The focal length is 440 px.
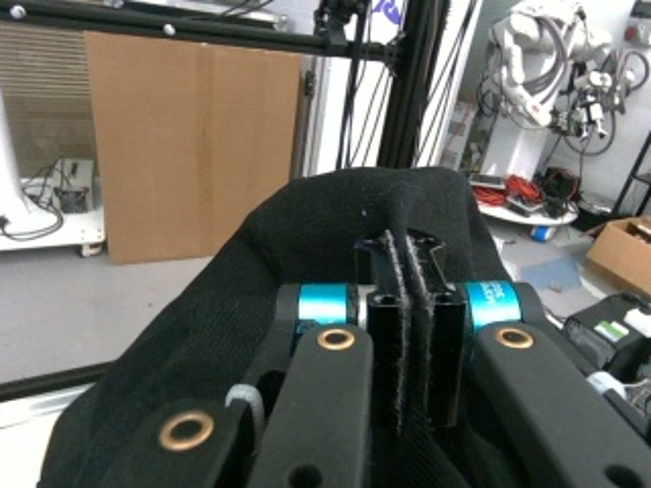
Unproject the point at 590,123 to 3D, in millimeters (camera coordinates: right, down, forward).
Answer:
(1502, -685, 2406)

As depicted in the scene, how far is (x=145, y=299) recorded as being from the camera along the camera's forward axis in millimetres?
1713

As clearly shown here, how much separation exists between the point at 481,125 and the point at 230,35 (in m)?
2.18

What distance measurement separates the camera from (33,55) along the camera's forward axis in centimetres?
195.6

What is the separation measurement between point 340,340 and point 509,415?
1.10 inches

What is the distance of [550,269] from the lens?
2.33 metres

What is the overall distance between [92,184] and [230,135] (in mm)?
802

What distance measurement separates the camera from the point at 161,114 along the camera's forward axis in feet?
5.38

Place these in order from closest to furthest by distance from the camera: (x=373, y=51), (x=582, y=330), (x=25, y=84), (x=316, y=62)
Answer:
(x=373, y=51)
(x=582, y=330)
(x=316, y=62)
(x=25, y=84)

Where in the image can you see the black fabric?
(326, 234)

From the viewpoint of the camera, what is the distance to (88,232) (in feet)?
6.26

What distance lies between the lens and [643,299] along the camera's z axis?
1.39 meters

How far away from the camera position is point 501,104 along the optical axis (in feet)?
8.36

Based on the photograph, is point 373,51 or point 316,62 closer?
point 373,51

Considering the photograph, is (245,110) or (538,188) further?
(538,188)

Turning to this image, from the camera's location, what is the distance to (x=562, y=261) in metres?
2.42

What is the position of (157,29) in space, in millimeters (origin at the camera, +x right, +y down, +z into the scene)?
(-360, -463, 967)

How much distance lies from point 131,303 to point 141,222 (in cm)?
34.8
